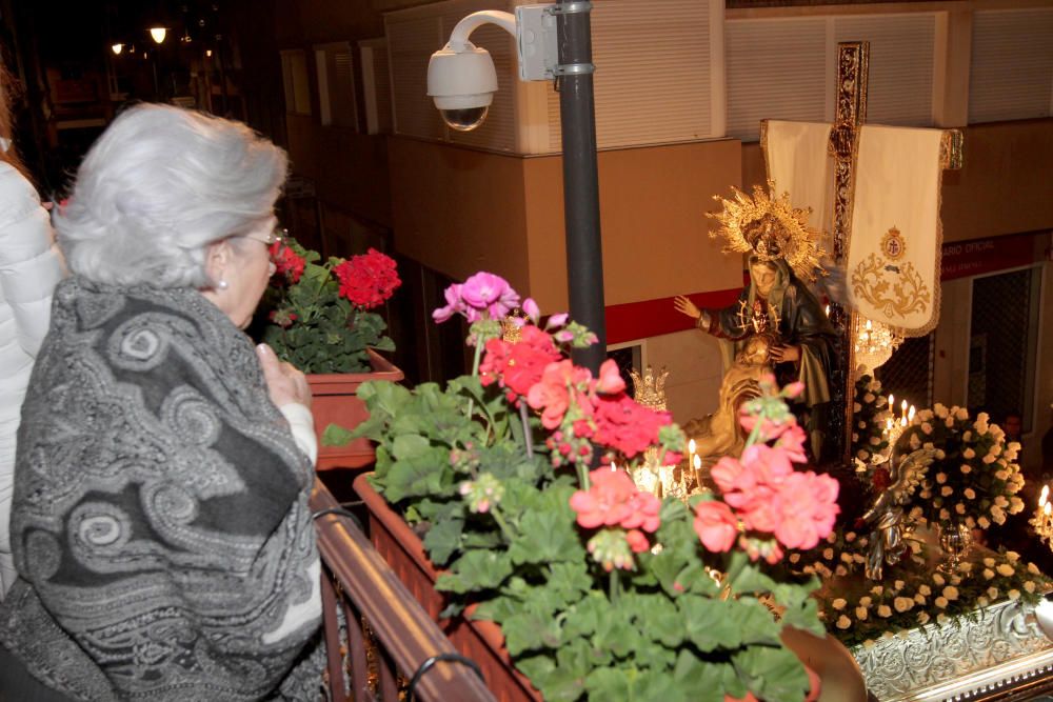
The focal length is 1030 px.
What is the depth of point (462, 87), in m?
3.527
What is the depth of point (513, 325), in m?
2.040
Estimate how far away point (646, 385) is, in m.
6.855
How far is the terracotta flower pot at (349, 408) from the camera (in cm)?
293.0
